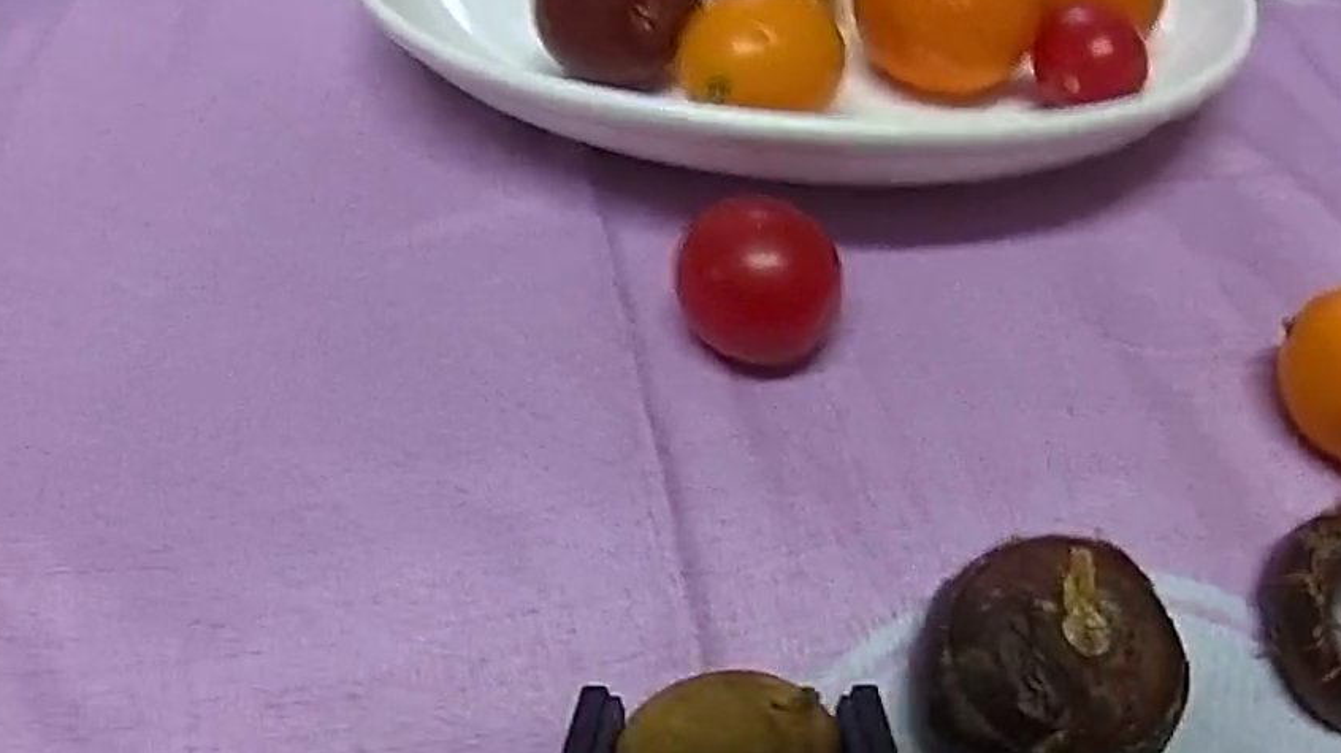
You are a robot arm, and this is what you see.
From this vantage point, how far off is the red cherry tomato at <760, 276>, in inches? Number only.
6.5
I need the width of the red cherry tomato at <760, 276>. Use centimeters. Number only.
2.9
